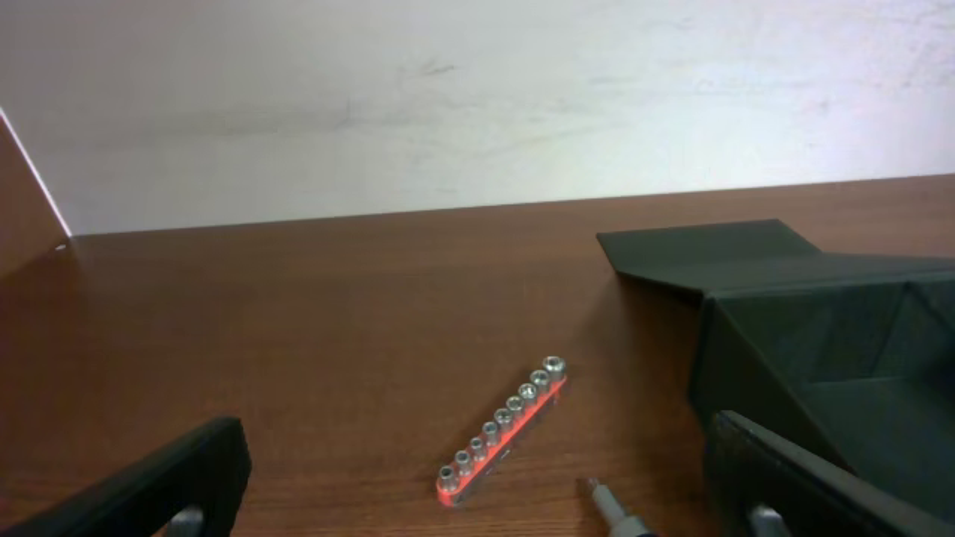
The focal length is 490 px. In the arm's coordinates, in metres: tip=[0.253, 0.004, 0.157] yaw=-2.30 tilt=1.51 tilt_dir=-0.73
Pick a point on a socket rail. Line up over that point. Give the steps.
Socket rail: at (503, 430)
Going straight down, the gripper lands: below the picture
Gap right in the picture ≈ 0.006 m
Gap up in the picture ≈ 0.141 m
Picture right, in the arm's axes = (cos(yaw), sin(yaw)) = (cos(-2.30), sin(-2.30)) = (-0.666, -0.746)
Picture up, in the arm's axes = (-sin(yaw), cos(yaw)) = (0.746, -0.666)
Move = gap right × picture right + gap up × picture up = 0.006 × (-0.666, -0.746) + 0.141 × (0.746, -0.666) = (0.101, -0.098) m
Target = tip + move = (0.253, 0.004) + (0.101, -0.098) = (0.354, -0.094) m
Distance to move = √(0.101² + (-0.098)²) = 0.141 m
Lined up to begin with (within 0.02 m)? 0.141 ≥ 0.02, so no
